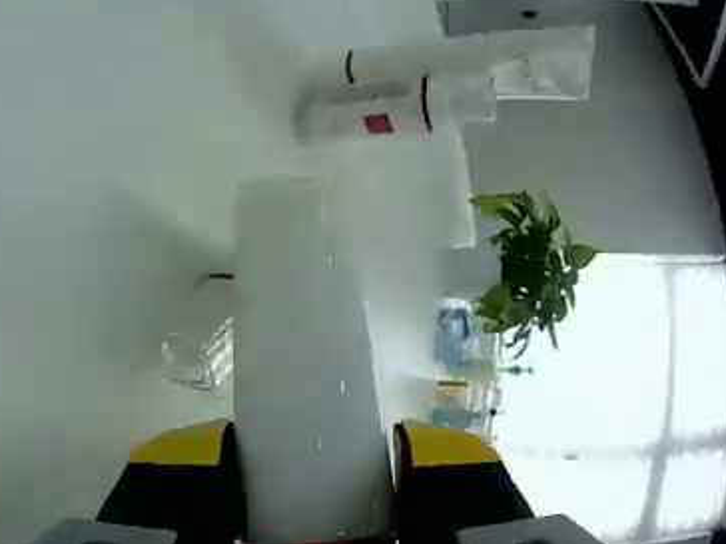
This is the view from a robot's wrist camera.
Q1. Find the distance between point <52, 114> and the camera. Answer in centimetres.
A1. 9.8 centimeters.

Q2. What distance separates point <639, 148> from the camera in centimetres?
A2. 234.5 centimeters.

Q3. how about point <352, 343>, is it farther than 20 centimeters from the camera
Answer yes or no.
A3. No.

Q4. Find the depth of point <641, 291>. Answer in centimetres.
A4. 215.4 centimeters.

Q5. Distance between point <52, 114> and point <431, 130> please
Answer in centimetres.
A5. 19.7 centimeters.

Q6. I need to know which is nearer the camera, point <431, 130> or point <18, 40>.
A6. Point <18, 40>.

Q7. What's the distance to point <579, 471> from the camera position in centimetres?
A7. 197.8 centimeters.

